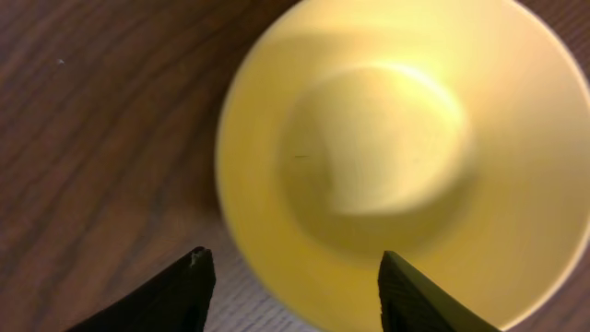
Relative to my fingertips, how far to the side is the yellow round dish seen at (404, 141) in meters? It's 0.051 metres right.
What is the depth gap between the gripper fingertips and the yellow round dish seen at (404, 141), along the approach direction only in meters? That'd be 0.058 metres.
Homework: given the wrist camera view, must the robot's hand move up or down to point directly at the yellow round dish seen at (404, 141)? The gripper should go up.
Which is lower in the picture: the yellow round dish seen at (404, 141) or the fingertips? In the picture, the fingertips appear lower than the yellow round dish seen at (404, 141).
